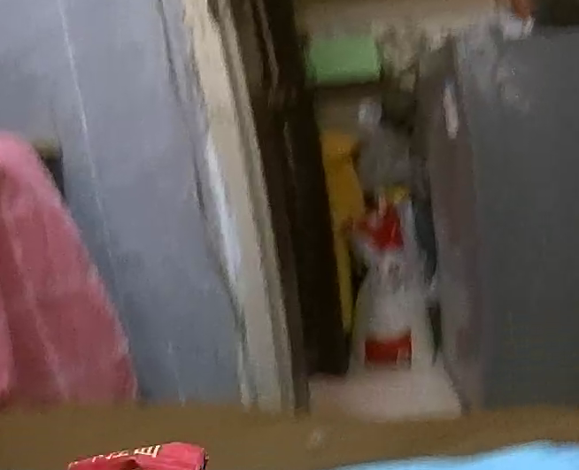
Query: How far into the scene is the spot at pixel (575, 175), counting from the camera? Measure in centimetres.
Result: It's roughly 95.2cm from the lens.
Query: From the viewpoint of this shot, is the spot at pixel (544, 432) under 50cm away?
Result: yes
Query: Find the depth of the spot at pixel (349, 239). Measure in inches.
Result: The depth is 63.6in.
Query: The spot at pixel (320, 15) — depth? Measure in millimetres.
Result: The depth is 1863mm.
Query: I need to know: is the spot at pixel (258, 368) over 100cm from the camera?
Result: no
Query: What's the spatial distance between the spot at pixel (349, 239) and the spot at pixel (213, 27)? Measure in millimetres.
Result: About 1026mm apart.
